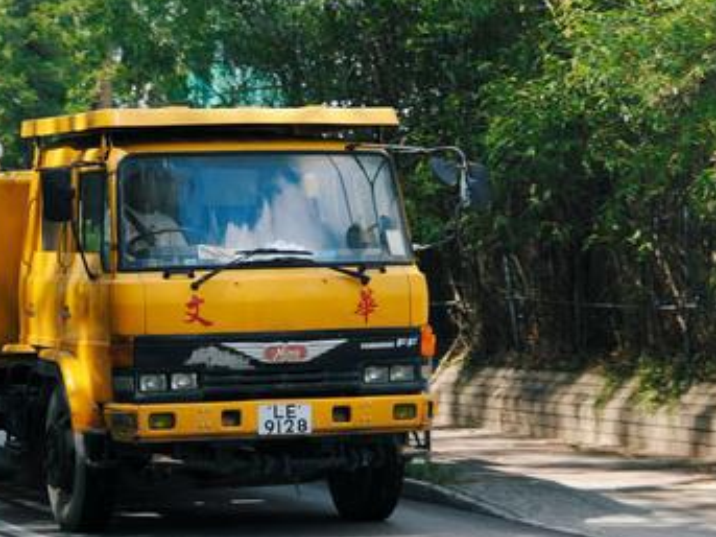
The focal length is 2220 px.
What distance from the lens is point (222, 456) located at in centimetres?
1332

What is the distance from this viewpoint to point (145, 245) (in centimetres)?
1325

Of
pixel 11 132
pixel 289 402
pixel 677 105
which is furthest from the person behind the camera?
pixel 11 132

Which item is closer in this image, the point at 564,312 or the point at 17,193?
the point at 17,193

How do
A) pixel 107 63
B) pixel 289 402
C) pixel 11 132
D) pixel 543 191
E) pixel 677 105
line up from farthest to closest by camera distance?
1. pixel 11 132
2. pixel 107 63
3. pixel 543 191
4. pixel 677 105
5. pixel 289 402

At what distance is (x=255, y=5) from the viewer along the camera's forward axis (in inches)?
865

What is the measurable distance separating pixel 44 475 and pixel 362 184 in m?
2.85

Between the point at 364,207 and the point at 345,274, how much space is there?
542 millimetres

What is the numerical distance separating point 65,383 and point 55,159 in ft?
5.99

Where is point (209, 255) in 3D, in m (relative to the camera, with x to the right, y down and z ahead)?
(-0.89, -0.07, 13.27)

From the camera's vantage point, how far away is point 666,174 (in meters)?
17.4

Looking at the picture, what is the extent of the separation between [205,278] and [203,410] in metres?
0.77

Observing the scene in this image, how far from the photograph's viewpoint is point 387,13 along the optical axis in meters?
21.4

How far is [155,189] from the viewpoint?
1339 cm

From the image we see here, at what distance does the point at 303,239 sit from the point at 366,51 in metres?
8.53

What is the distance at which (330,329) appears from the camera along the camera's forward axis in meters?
13.3

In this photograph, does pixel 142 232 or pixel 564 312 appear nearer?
pixel 142 232

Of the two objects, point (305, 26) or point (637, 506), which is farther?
point (305, 26)

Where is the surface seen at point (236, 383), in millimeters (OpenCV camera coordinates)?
(-717, 680, 13149)

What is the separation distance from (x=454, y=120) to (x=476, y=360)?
2812mm

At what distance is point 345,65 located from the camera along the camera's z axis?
22076 millimetres

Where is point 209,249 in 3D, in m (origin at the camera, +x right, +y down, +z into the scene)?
(-0.89, -0.11, 13.28)

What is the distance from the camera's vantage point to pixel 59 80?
55614 millimetres
